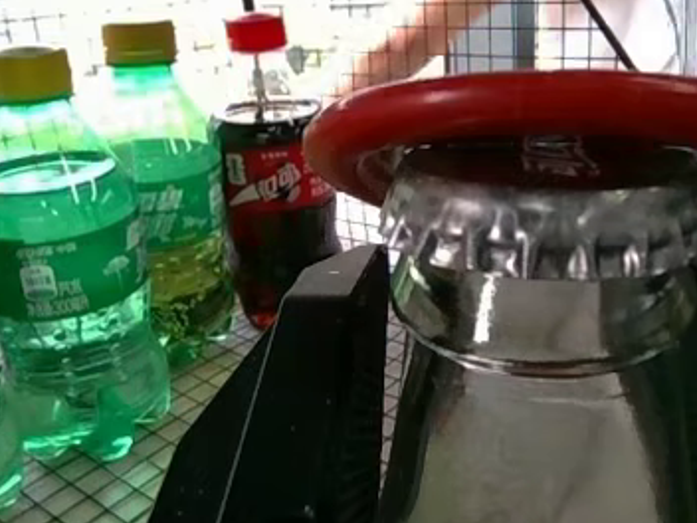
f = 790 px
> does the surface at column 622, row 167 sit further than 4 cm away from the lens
Yes.
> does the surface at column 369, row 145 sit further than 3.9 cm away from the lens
Yes.
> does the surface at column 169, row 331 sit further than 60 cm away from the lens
No.
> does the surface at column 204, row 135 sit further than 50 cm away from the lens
No.
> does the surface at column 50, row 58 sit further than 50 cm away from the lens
No.
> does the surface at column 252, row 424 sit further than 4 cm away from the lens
Yes.
